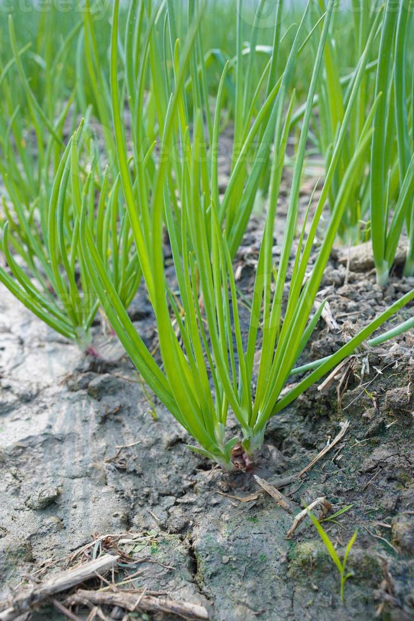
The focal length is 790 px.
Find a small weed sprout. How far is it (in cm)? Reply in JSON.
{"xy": [333, 551], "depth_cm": 46.8}
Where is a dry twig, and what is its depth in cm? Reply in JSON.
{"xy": [276, 495], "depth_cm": 54.3}
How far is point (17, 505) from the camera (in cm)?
56.9
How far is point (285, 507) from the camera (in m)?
0.536
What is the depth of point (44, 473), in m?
0.602
